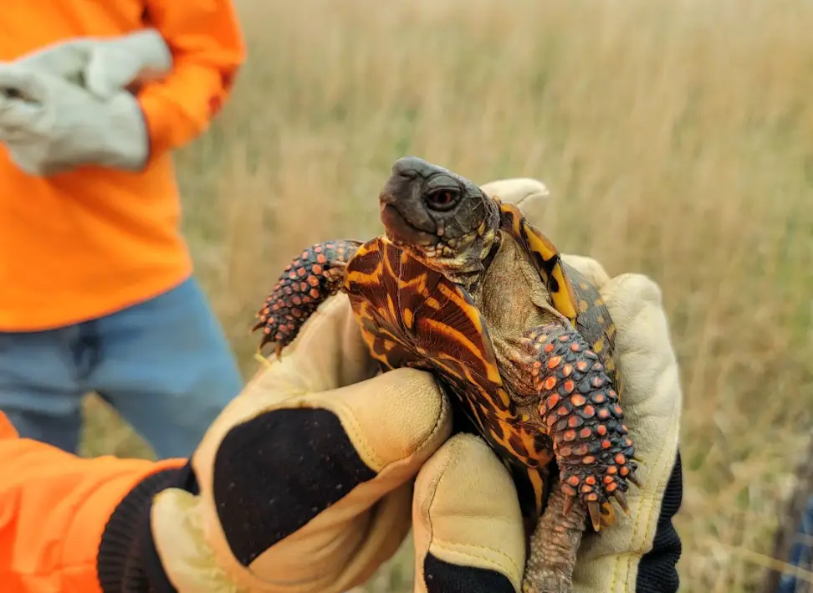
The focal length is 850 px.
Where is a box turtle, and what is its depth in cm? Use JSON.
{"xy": [485, 344], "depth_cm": 18.9}
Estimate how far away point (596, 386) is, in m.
0.194
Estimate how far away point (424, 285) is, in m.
0.196
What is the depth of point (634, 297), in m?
0.235
